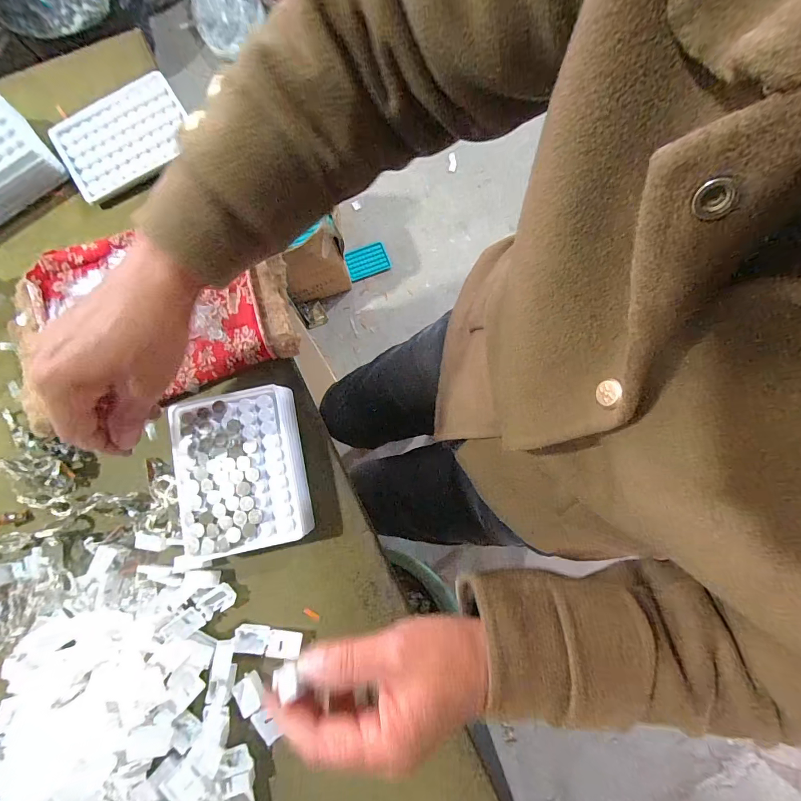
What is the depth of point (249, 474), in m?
0.303
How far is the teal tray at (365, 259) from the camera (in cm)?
111.6
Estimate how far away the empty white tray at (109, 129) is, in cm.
38.0
